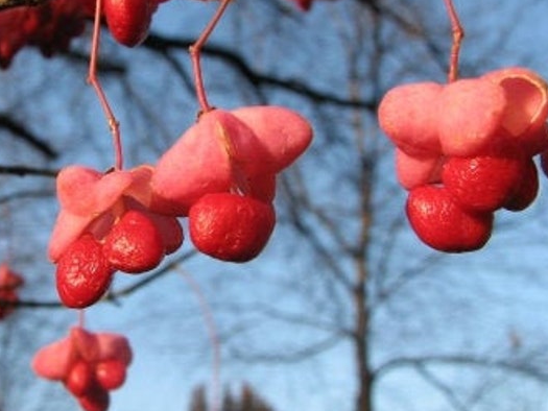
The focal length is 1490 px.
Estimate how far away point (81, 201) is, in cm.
12.8
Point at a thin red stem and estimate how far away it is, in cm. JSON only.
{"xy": [98, 30], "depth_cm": 13.2}
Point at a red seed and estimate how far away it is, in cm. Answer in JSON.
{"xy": [231, 225], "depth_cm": 12.0}
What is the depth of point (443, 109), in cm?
12.2
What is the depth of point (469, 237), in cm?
12.4
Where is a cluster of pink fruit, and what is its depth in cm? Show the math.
Position in the image: (171, 192)
Opposite edges: (52, 261), (311, 131)
Size in pixels = sqrt((311 - 52)**2 + (261 - 131)**2) = 290 px
Physical size ~ 2.4 cm
Distance = focal length * physical size / size in pixels = 1490 * 2.4 / 290 = 12.3 cm
